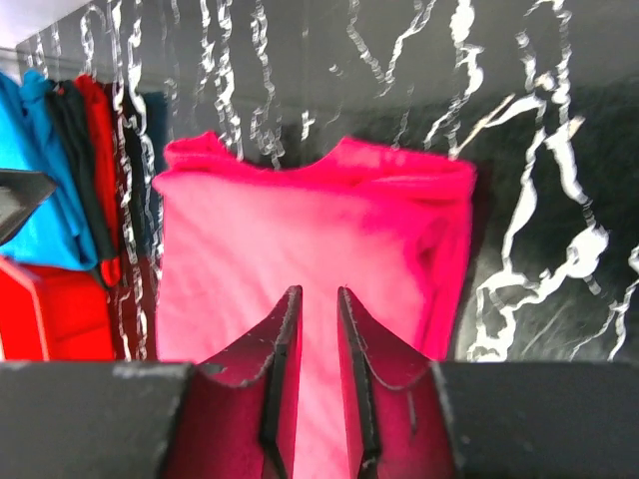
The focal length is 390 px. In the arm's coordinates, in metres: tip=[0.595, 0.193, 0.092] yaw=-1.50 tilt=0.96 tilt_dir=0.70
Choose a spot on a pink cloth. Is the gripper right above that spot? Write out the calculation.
Pink cloth: pixel (371, 220)
Going straight down, the gripper lands at: (384, 273)
Error right in the picture ≈ -0.005 m
Error up in the picture ≈ 0.024 m
Picture right, in the arm's axes = (cos(yaw), sin(yaw)) = (cos(-1.50), sin(-1.50)) = (0.071, -0.997)
Picture up, in the arm's axes = (-sin(yaw), cos(yaw)) = (0.997, 0.071)
Move = error right × picture right + error up × picture up = -0.005 × (0.071, -0.997) + 0.024 × (0.997, 0.071) = (0.024, 0.007) m
Target = tip + move = (0.595, 0.193) + (0.024, 0.007) = (0.619, 0.200) m
Length of the move = √(0.024² + 0.007²) = 0.025 m
Lined up (within 0.02 m)? 0.025 ≥ 0.02, so no
